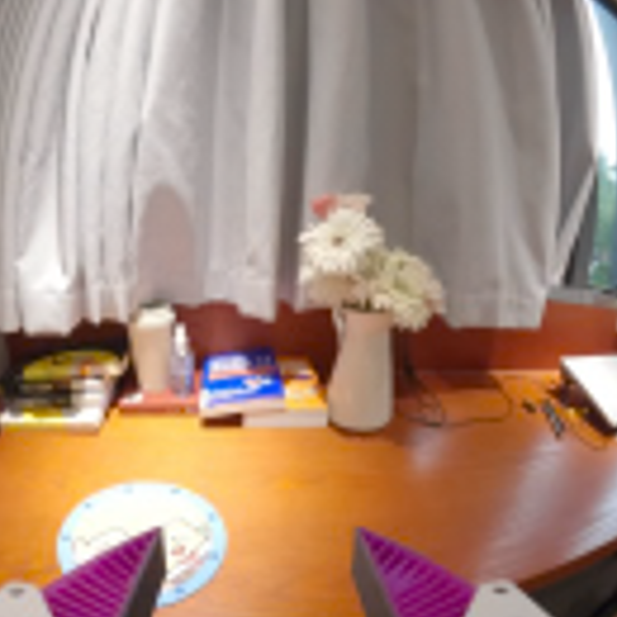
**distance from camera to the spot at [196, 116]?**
25.2 in

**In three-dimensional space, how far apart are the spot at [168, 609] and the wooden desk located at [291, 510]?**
8.6 in

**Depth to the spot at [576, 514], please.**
19.5 in

